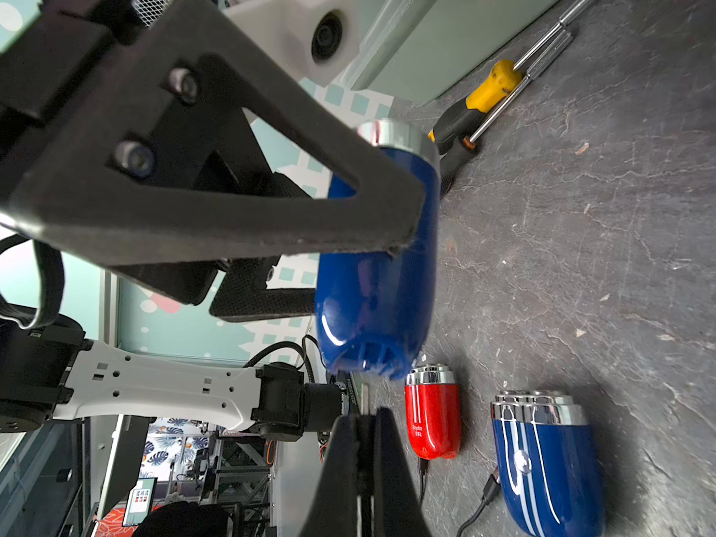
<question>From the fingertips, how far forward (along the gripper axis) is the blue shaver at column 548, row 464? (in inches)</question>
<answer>1.9 inches from the fingertips.</answer>
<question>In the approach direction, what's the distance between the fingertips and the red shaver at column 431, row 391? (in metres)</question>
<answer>0.137 metres or so.</answer>
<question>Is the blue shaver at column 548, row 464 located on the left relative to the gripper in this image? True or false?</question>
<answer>False</answer>
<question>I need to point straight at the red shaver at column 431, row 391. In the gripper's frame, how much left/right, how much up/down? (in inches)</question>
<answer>In the gripper frame, pointing the fingers straight at the red shaver at column 431, row 391 calls for a shift of 2.3 inches to the right and 5.1 inches down.</answer>
